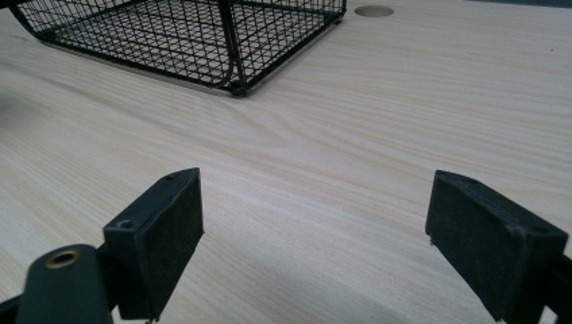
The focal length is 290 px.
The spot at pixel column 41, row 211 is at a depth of 6.5 inches.
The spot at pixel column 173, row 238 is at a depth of 2.8 inches.
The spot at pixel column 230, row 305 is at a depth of 4.8 inches.
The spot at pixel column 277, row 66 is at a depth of 10.1 inches.
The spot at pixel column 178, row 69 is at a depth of 11.2 inches.
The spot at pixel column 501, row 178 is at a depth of 6.3 inches.
